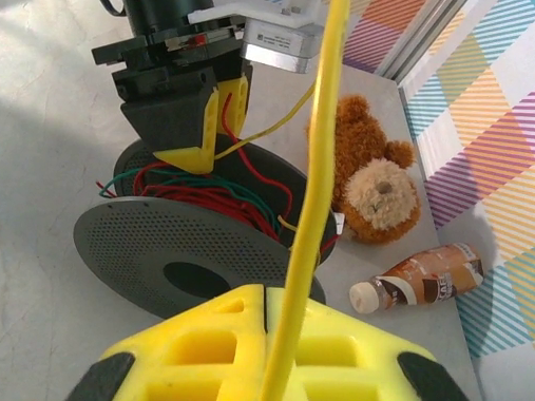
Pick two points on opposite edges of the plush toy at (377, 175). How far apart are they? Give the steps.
Physical size ≈ 15.5 cm
Endpoints: (377, 120), (377, 243)
Apparent size = 243 − 120 = 123 px
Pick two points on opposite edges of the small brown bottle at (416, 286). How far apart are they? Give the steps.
Physical size ≈ 5.1 cm
Endpoints: (409, 257), (421, 303)
Apparent size = √((421 − 409)² + (303 − 257)²) = 48 px
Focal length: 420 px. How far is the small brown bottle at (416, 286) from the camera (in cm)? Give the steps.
Depth = focal length × physical size / apparent size = 420 × 5.1 / 48 = 44.6 cm
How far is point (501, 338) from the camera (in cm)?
45.8
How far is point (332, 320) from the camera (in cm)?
7.5
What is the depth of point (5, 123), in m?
0.455
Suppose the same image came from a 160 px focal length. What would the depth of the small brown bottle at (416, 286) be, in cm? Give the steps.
Depth = focal length × physical size / apparent size = 160 × 5.1 / 48 = 17.0 cm
